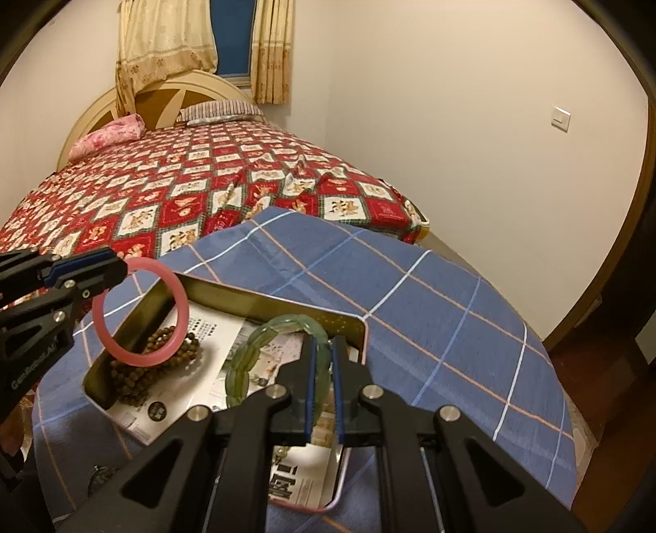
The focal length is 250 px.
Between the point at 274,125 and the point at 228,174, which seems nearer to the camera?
the point at 228,174

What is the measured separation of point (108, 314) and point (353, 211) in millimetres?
422

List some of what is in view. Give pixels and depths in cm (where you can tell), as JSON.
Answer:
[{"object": "box", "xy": [287, 306], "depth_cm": 21.1}, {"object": "green jade bangle", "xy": [246, 357]}]

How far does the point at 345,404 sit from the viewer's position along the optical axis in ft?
0.244

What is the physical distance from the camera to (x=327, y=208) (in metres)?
0.445

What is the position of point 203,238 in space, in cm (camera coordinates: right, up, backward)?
(-16.4, 5.7, -32.4)

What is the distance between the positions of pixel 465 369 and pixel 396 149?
5.454 feet

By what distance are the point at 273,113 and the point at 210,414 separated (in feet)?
8.009

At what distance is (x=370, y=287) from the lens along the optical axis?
29.4cm

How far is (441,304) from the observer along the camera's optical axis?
28.1 cm

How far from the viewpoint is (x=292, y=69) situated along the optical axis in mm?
1663

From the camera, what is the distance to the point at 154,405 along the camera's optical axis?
15.9 cm

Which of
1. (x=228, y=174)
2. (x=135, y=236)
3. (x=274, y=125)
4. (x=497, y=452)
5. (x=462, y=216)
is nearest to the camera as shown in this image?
(x=497, y=452)

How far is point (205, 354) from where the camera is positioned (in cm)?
20.7

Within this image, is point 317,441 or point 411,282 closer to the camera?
point 317,441

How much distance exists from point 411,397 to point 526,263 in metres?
1.181

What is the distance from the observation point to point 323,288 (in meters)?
0.288

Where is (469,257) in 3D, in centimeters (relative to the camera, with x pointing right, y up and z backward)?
(84.6, 12.7, -124.8)
